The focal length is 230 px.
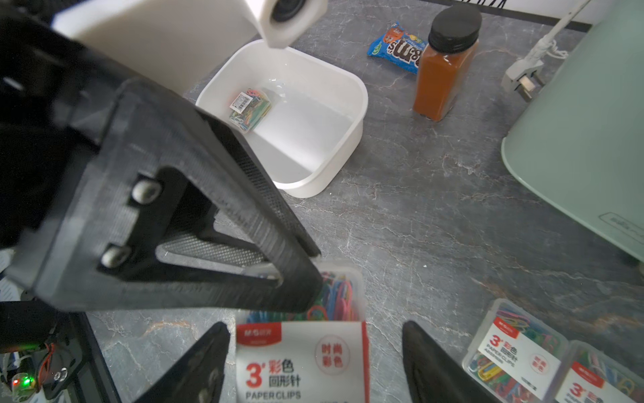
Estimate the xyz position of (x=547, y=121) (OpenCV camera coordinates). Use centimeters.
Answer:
(19.0, -6.0, 18.3)

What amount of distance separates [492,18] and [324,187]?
338 mm

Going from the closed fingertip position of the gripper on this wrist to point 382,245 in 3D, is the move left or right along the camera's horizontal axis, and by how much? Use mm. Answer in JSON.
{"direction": "right", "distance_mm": 78}

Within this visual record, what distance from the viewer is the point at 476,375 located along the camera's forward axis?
0.192 metres

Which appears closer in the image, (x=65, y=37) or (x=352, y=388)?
(x=65, y=37)

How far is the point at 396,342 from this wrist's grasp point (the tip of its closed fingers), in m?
0.179

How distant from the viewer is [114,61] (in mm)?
61

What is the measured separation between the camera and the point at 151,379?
28.7cm

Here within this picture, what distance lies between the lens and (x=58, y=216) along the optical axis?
2.45 inches

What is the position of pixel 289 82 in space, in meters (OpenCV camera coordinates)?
(-0.043, -0.185, 0.378)

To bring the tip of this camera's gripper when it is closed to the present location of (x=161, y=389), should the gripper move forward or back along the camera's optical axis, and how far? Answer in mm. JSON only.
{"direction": "back", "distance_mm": 35}

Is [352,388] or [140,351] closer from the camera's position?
[352,388]

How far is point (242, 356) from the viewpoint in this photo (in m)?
0.085

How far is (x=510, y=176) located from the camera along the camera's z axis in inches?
9.91

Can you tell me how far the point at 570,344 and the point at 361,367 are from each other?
0.219 m

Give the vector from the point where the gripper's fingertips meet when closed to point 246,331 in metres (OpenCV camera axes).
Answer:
(-0.027, -0.004, -0.010)

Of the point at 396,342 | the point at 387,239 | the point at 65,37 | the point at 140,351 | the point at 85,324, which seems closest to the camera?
the point at 65,37

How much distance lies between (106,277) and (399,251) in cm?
25.0

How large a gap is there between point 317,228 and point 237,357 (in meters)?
0.212

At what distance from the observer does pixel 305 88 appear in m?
0.364

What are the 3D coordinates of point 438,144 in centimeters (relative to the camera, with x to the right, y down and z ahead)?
(15.7, -6.7, 28.7)

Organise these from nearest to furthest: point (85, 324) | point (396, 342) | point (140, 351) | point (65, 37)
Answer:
point (65, 37), point (396, 342), point (140, 351), point (85, 324)

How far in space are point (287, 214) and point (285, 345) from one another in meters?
0.051

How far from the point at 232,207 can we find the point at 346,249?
8.65 inches

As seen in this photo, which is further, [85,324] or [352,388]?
[85,324]

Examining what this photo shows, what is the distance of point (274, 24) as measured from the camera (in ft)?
0.294

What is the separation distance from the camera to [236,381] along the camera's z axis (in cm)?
8.4
